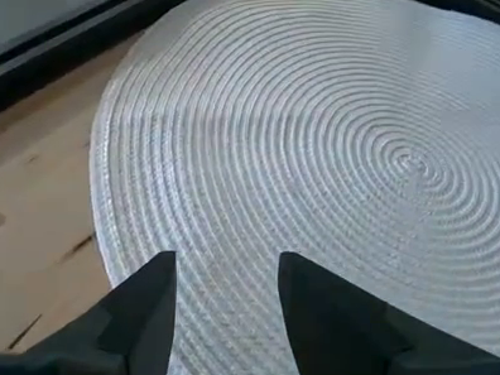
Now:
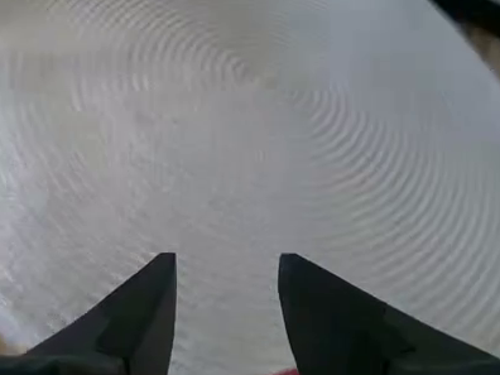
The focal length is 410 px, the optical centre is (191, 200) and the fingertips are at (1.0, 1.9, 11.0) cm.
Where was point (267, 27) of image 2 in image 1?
[416, 106]
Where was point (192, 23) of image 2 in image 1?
[346, 97]
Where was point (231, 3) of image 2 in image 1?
[382, 79]
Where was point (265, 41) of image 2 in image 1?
[415, 120]
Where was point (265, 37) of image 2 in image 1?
[415, 116]
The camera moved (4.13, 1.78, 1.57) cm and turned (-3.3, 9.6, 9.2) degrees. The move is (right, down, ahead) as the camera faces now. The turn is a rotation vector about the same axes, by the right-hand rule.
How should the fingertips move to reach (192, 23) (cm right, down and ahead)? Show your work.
Match in image 1: (346, 97)
Lens distortion: small
Corrected for the turn = (346, 97) rotated by (3.3, -9.6, -9.2) degrees = (254, 59)
Disparity in x = 254 - 192 = 62 px
Pixels from centre = 254 - 191 = 63 px
Depth = (focal length × move right - pixels from centre × move ahead) / disparity = (410 × 4.13 - 63 × 1.57) / 62 = (1693.3 - 98.91) / 62 = 1594.39 / 62 = 25.7 cm
Right of the camera = (x - centre x) × depth / focal length = (192 - 191) × 25.7 / 410 = 0.1 cm
Down from the camera = (y - centre y) × depth / focal length = (23 - 200) × 25.7 / 410 = -11.1 cm
From the fingertips = (right, down, depth) - fingertips = (0.1, -11.1, 25.7) - (1.0, 1.9, 11.0) = (-0.9, -13.0, 14.7) cm
Between the fingers? no
